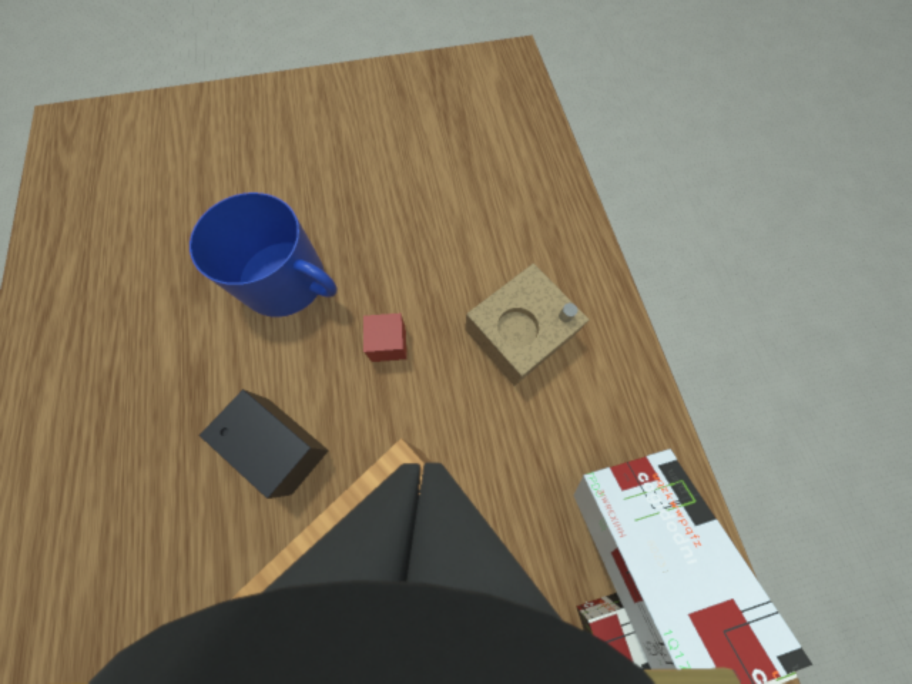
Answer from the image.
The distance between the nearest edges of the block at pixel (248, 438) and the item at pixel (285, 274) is 0.08 m.
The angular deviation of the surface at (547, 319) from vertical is 90°.
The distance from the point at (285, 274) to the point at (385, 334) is 0.09 m.
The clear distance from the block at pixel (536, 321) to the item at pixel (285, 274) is 0.12 m.
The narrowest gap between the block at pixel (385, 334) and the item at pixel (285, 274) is 0.03 m.
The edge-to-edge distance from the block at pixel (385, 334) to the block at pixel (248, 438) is 0.08 m.
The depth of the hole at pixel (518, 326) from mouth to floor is 0.01 m.
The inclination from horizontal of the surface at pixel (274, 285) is 88°.
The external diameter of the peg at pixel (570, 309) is 0.01 m.
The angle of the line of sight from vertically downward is 19°.
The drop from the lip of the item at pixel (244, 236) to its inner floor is 0.07 m.
